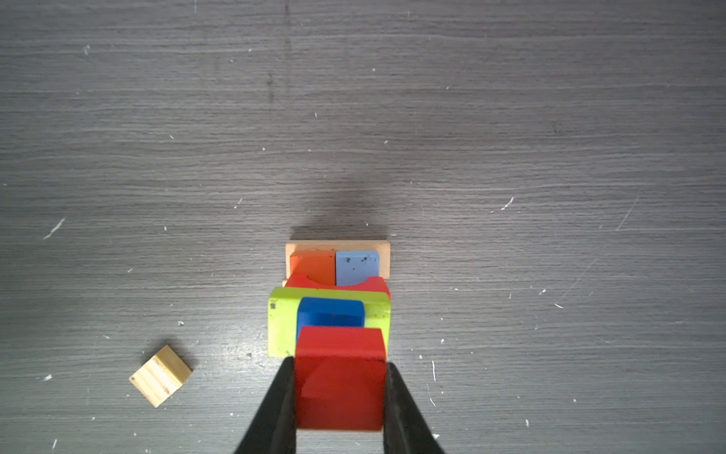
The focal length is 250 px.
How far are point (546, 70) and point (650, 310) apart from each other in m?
0.192

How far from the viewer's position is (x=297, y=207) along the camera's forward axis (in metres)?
0.190

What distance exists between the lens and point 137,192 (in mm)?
190

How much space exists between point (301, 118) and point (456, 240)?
0.142 meters

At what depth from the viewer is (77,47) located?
176mm

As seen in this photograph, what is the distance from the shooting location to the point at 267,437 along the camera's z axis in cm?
6.5

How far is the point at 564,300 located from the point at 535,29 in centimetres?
18.7

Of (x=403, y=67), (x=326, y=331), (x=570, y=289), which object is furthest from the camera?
(x=570, y=289)

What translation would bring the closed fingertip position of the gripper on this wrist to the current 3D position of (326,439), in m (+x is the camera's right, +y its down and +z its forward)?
(-0.019, 0.119, 0.124)

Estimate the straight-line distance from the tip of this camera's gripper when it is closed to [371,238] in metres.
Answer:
0.109

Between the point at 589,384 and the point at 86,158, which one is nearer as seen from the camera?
the point at 86,158

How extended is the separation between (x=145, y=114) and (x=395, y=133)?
0.179m

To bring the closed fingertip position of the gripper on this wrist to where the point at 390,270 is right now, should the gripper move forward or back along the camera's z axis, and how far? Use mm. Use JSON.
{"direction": "forward", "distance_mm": 102}

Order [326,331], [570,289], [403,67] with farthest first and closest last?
[570,289], [403,67], [326,331]

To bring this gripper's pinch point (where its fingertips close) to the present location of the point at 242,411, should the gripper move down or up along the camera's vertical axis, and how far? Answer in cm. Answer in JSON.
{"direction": "down", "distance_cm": 9.4}

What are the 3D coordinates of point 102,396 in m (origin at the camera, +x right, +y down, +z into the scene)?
(-0.209, 0.133, 0.214)

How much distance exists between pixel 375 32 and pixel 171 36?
13.9 cm

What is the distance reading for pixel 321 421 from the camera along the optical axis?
84 millimetres

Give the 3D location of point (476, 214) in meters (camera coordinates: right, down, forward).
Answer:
(0.095, -0.009, 0.190)

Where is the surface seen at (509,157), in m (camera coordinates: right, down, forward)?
(0.116, -0.048, 0.184)

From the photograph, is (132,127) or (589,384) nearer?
(132,127)

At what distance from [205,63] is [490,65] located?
19.8 cm

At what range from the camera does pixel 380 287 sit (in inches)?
6.13

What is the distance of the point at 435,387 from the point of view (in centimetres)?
21.0

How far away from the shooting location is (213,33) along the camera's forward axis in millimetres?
174

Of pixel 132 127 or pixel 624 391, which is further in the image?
pixel 624 391

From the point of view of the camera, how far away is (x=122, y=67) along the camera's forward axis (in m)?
0.177
